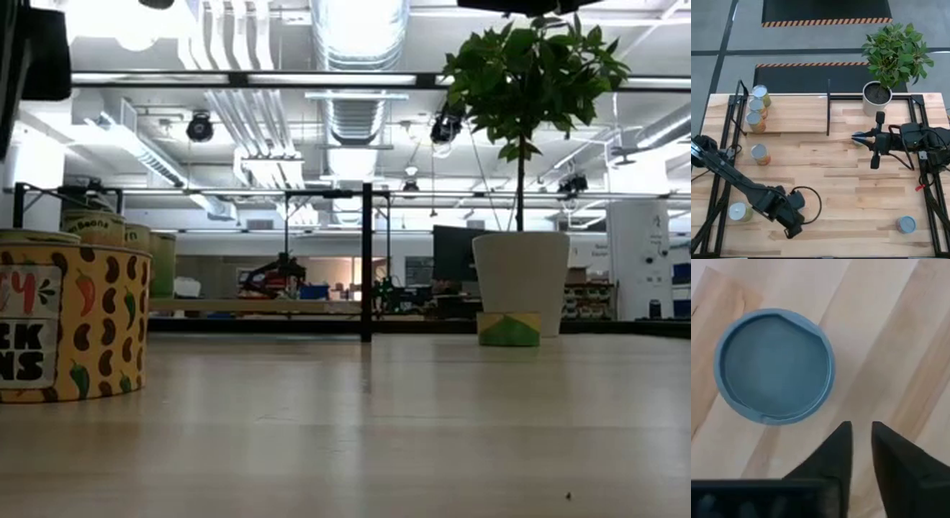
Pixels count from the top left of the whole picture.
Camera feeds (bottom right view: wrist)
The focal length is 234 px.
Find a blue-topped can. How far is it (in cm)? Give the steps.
Location: (774, 365)
Opposite edges: (714, 366), (834, 366)
Size in pixels = 834 - 714 = 120 px
Physical size ≈ 6.3 cm
Depth = focal length × physical size / size in pixels = 234 × 6.3 / 120 = 12.3 cm
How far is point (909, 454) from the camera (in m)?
0.072
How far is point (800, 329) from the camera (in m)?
0.131
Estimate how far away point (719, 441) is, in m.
0.186
